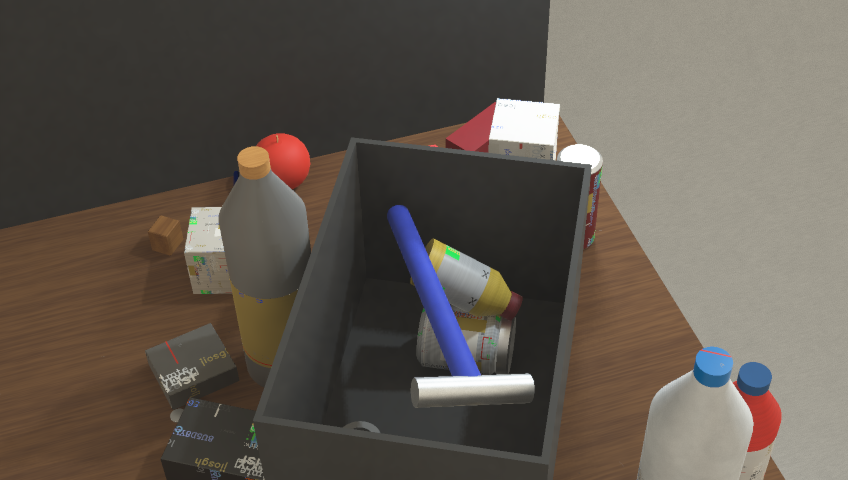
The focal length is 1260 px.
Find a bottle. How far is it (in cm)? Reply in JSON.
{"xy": [263, 256], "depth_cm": 124.0}
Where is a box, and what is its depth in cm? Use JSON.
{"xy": [192, 365], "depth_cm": 139.0}
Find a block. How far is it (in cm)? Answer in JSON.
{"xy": [165, 235], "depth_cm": 152.0}
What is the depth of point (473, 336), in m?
1.356
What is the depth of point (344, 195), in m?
1.328
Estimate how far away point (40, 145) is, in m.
1.577
